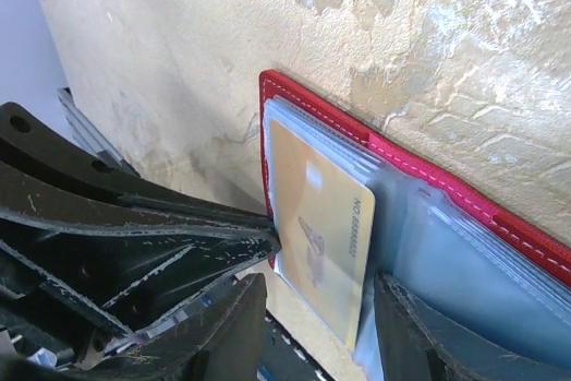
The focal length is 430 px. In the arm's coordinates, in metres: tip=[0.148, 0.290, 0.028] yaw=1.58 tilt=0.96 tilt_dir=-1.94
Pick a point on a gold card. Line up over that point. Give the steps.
Gold card: pixel (325, 209)
Going straight down, the gripper lands at: (343, 271)
Gap right in the picture: about -0.009 m
Gap up in the picture: about 0.022 m
Picture right, in the arm's axes = (cos(yaw), sin(yaw)) = (cos(1.58), sin(1.58)) = (-0.009, 1.000)
Picture up, in the arm's axes = (-sin(yaw), cos(yaw)) = (-1.000, -0.009)
Move = gap right * picture right + gap up * picture up = -0.009 * (-0.009, 1.000) + 0.022 * (-1.000, -0.009) = (-0.022, -0.009) m
Goal = tip + move = (0.148, 0.290) + (-0.022, -0.009) = (0.126, 0.281) m
Length of the move = sqrt((-0.022)^2 + (-0.009)^2) = 0.024 m
Lined up already (within 0.02 m)? 0.024 >= 0.02, so no
